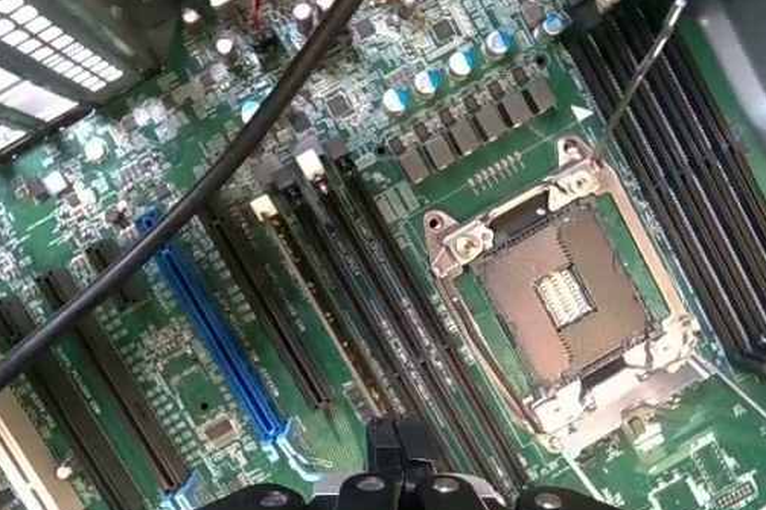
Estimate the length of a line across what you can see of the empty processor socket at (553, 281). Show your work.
Physical size: about 8.7 cm
Endpoints: (509, 198), (625, 414)
Size in the image = sqrt((625 - 509)^2 + (414 - 198)^2) = 245 px
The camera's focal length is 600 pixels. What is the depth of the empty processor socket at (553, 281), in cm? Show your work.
Depth = focal length * physical size / size in the image = 600 * 8.7 / 245 = 21.3 cm
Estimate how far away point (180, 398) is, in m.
0.220
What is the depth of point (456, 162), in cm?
21.7
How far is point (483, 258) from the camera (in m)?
0.216
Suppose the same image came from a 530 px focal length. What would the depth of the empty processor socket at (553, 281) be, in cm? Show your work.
Depth = focal length * physical size / size in the image = 530 * 8.7 / 245 = 18.8 cm
